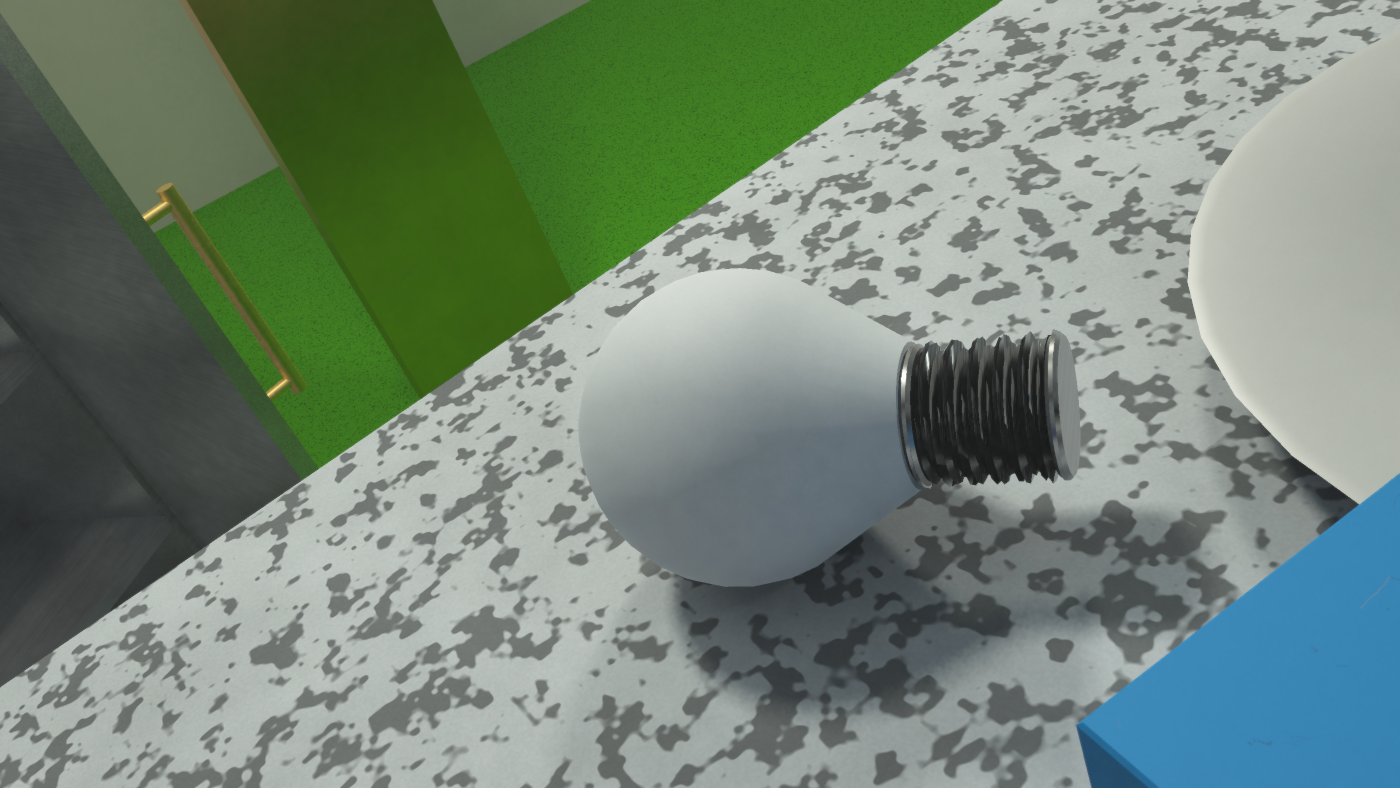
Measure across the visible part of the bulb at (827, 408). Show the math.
Real size ≈ 4.7 cm
Edge pixels: (780, 274), (869, 527)
Size in the image = √((869 - 780)² + (527 - 274)²) = 268 px
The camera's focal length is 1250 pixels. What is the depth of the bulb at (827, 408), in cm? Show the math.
Depth = focal length · real size / size in the image = 1250 · 4.7 / 268 = 21.9 cm
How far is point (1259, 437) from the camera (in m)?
0.229
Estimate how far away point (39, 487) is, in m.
1.270
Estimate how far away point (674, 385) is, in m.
0.207
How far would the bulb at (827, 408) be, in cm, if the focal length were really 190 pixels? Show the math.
Depth = focal length · real size / size in the image = 190 · 4.7 / 268 = 3.3 cm
